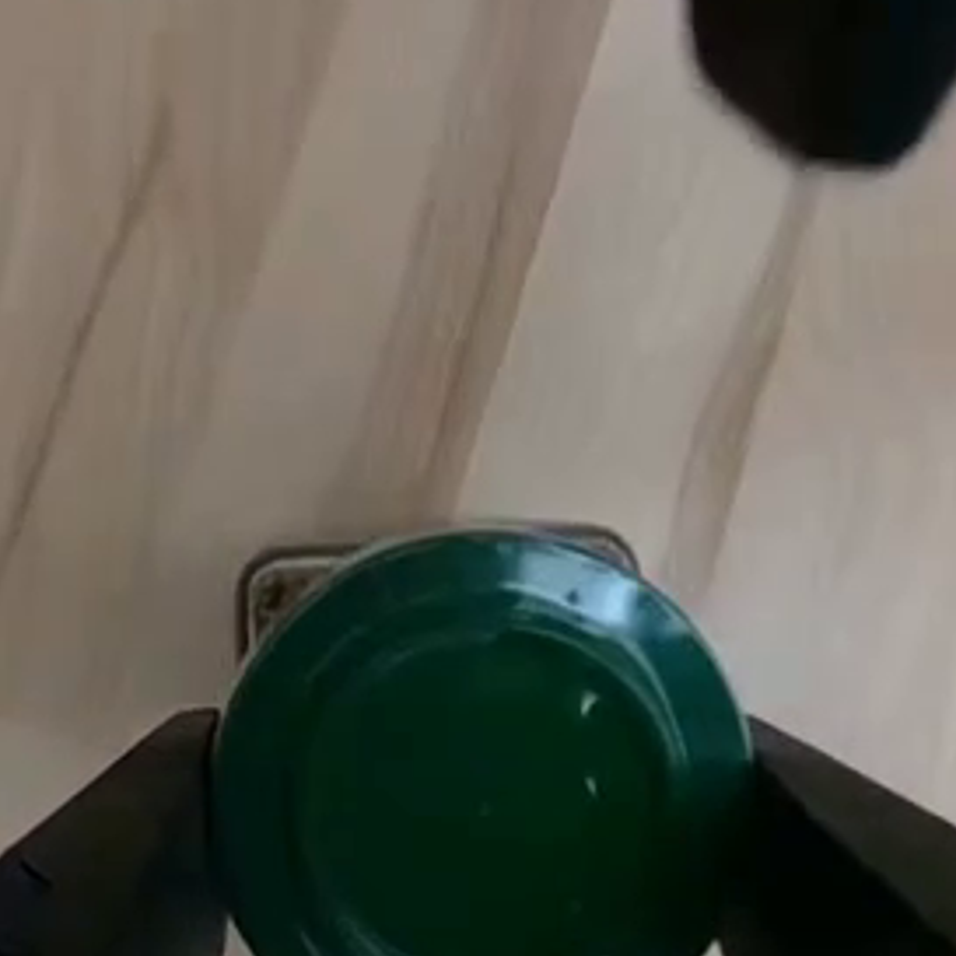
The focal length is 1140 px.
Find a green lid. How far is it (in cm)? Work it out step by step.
Position in the image: (478, 779)
Opposite edges: (215, 801), (737, 801)
Size in the image = 737 - 215 = 522 px
Real size ≈ 4.1 cm
Distance = focal length · real size / size in the image = 1140 · 4.1 / 522 = 9.0 cm
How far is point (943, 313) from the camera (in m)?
0.205
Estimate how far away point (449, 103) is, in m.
0.204
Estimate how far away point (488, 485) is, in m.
0.200
